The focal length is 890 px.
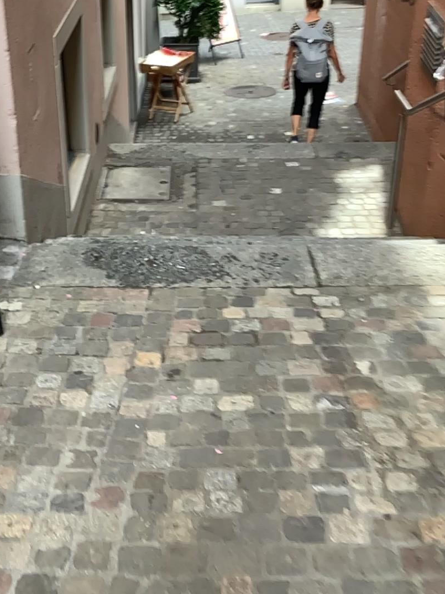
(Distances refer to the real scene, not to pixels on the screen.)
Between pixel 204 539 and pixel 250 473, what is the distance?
29cm

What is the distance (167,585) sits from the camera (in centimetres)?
206

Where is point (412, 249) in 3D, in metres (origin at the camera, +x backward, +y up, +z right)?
(-3.91, 0.21, 0.83)

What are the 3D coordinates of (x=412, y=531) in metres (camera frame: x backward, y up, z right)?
(-2.24, -0.57, 0.46)

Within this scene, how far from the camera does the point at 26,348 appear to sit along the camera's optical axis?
304cm

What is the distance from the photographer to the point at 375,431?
2.63 m

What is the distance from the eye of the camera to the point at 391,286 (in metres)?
3.57

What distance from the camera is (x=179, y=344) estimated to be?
10.2 feet

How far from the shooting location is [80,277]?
3.61 m

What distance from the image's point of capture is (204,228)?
4.53 metres

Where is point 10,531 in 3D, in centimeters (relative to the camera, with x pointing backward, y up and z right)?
(-221, -57, -52)

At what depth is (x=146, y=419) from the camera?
268 centimetres

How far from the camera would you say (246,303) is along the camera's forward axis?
3.43 meters
